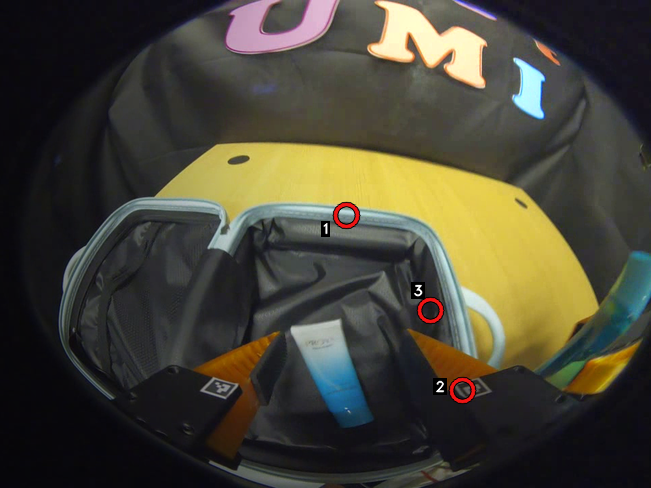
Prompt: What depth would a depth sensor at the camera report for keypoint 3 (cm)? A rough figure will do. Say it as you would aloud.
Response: Twenty centimetres.

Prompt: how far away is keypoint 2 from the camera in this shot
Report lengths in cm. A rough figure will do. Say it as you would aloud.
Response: Five centimetres.

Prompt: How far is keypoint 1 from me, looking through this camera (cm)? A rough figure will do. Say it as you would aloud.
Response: Twenty-five centimetres.

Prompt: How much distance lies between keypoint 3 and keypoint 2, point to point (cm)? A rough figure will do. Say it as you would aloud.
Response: Sixteen centimetres.

